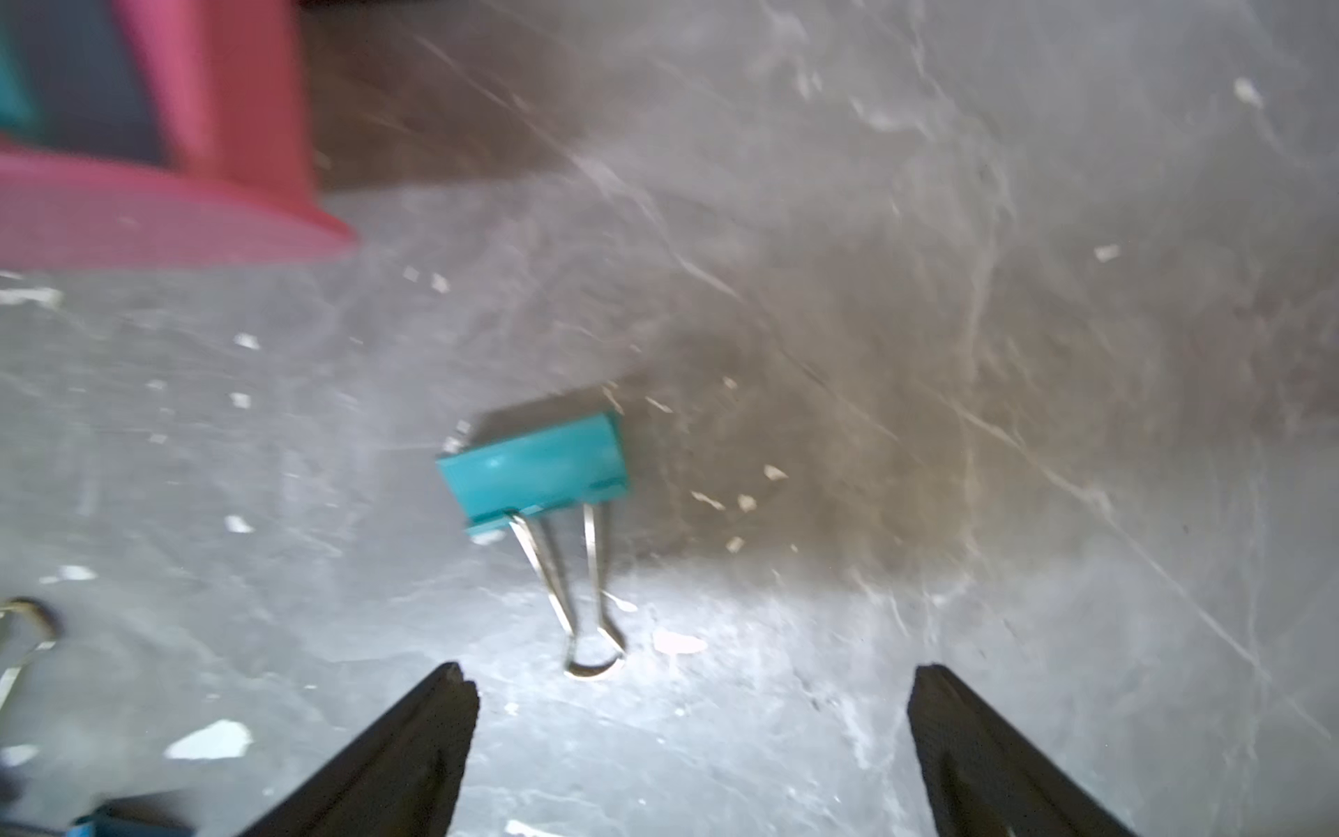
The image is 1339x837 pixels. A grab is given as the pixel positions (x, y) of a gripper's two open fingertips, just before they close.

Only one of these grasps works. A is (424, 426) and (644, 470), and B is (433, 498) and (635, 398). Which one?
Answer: B

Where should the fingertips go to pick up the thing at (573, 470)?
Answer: [[418, 464], [663, 469]]

